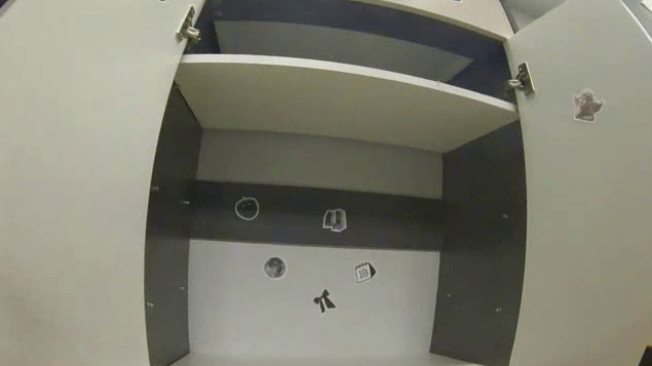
* **est. distance the surface at (420,261) to the surface at (401,240):** 56mm
* **the surface at (414,330) depth from viewpoint:** 506mm
* **distant one of the surface at (420,261), the surface at (526,82):** The surface at (420,261)
* **true distance the surface at (425,308) to the surface at (414,330):** 51mm
* **the surface at (425,308) or the surface at (519,40) farther away:** The surface at (425,308)
* **the surface at (385,228) camera depth:** 538mm
* **the surface at (401,240) range from camera:** 538mm
* **true distance the surface at (519,40) to the surface at (385,228):** 400mm
